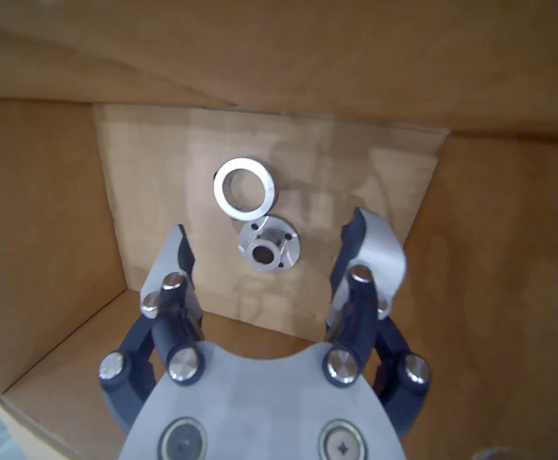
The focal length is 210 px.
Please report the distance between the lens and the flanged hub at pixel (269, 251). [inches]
6.8 in

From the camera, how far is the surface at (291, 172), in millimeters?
162 mm

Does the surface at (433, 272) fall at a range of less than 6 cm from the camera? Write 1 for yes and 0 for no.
0

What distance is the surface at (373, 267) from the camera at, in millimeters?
77 mm

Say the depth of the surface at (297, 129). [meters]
0.149 m

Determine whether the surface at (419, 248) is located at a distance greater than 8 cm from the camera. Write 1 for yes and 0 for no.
1

